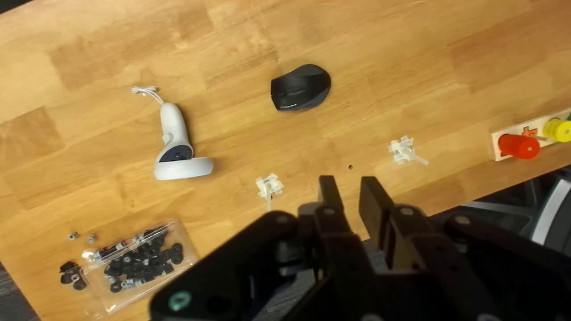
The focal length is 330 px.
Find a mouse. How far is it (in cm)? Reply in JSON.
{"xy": [302, 87], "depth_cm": 53.2}
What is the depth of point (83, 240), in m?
0.618
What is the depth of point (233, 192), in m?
0.607
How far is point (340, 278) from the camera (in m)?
0.084
